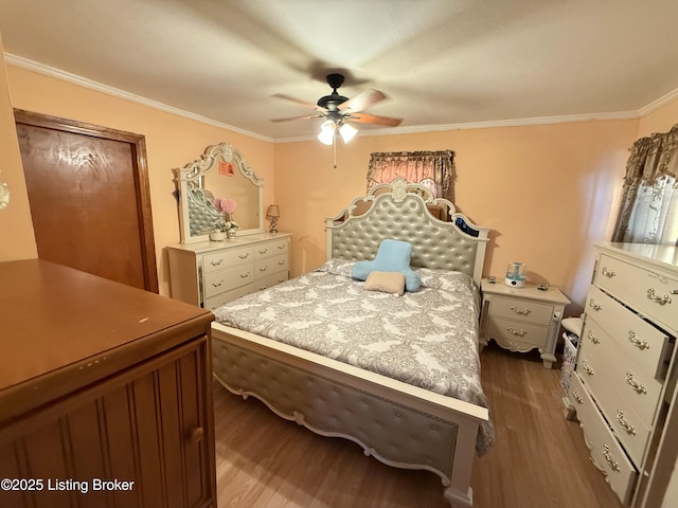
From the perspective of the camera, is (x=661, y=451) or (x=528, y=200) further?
(x=528, y=200)

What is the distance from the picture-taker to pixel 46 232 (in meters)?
2.18

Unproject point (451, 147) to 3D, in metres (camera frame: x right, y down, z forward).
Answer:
(1.23, -1.16, 3.15)

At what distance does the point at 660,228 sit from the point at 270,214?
3882 mm

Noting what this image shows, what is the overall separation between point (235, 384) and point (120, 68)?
7.63 feet

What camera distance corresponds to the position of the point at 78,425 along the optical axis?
1.57 feet

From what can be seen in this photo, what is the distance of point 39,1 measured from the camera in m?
1.33

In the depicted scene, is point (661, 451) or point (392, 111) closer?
point (661, 451)

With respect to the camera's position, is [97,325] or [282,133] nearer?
[97,325]

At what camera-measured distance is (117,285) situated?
0.80 meters

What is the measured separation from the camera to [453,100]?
2383 mm

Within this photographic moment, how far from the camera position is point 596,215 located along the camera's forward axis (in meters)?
2.71

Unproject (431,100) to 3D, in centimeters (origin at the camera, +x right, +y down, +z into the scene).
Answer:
(77, -129, 241)

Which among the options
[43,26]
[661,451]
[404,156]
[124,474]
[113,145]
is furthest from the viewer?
[404,156]

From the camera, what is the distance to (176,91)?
2398mm

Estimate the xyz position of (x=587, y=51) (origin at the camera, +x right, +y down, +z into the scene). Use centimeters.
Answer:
(136, -111, 158)

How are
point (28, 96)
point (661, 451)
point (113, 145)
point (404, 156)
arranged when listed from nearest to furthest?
point (661, 451), point (28, 96), point (113, 145), point (404, 156)

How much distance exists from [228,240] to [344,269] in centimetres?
146

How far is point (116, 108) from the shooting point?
244 centimetres

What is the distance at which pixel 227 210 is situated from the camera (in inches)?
137

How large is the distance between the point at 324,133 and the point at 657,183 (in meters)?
2.56

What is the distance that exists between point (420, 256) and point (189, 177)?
2633 mm

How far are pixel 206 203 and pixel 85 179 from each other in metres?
1.08
